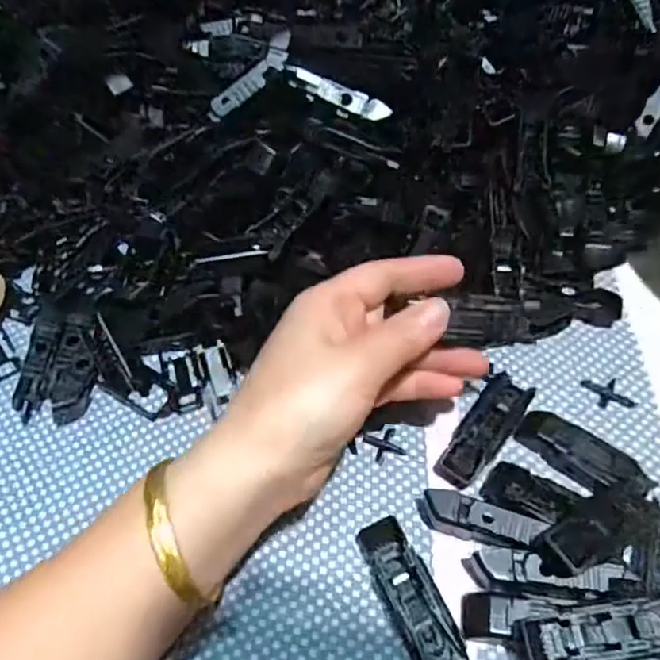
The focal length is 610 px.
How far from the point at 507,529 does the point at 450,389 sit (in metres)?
0.07

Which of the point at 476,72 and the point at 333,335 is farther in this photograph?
the point at 476,72

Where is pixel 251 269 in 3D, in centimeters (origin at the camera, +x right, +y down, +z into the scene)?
(-4.2, -3.3, 33.3)

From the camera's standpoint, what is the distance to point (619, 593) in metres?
0.25

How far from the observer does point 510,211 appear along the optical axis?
35.8cm

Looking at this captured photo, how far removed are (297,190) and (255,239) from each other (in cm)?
4.0

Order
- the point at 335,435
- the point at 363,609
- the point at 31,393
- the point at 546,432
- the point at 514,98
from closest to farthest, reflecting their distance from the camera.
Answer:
the point at 335,435 < the point at 363,609 < the point at 546,432 < the point at 31,393 < the point at 514,98

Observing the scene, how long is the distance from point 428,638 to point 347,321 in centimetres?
13.8

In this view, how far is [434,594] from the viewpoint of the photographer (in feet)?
0.86

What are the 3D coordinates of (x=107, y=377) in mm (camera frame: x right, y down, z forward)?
(-123, 26, 345)

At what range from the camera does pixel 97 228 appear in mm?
398

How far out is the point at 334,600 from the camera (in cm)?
27.5

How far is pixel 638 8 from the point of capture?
0.38m

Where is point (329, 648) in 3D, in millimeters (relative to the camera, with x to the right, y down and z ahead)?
(0, 136, 264)

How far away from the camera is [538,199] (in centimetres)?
35.5

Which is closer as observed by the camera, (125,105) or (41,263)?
(41,263)

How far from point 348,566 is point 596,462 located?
12.6 cm

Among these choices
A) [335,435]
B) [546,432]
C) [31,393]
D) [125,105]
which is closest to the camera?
[335,435]

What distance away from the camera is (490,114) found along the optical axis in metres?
0.37

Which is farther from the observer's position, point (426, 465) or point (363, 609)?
point (426, 465)

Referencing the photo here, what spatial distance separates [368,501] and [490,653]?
83mm

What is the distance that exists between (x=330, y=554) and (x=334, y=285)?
127mm

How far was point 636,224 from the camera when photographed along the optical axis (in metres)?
0.38
